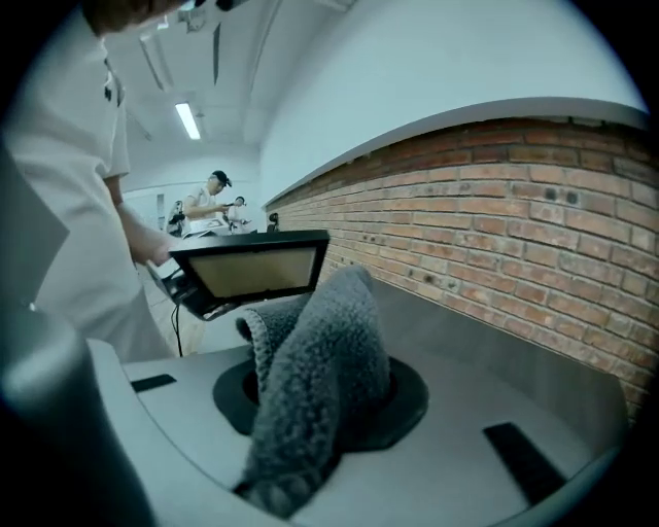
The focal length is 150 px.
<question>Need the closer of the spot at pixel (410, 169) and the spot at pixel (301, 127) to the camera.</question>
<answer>spot at pixel (410, 169)</answer>
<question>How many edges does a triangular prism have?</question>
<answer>A triangular prism has nine edges.</answer>
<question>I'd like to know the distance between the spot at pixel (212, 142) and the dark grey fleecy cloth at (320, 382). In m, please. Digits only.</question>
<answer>4.79</answer>
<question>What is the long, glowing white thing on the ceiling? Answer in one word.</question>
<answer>Light</answer>
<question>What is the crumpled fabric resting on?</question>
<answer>A flat black base on the pale surface</answer>
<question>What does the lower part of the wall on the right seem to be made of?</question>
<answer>It seems to be made of reddish-brown bricks with mortar between them.</answer>
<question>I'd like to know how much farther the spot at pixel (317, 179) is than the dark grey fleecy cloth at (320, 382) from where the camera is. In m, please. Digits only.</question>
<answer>1.25</answer>
